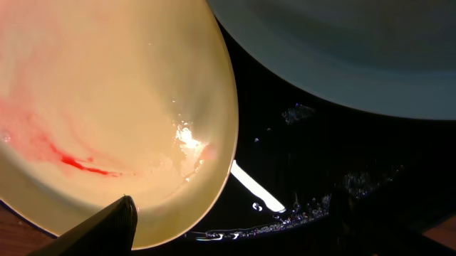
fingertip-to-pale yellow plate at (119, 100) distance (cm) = 9
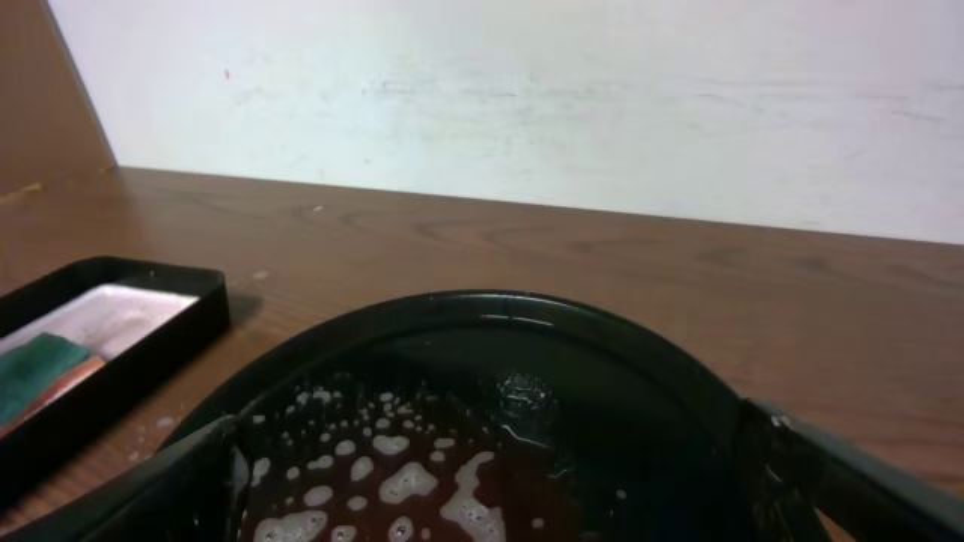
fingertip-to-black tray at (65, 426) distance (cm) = 34
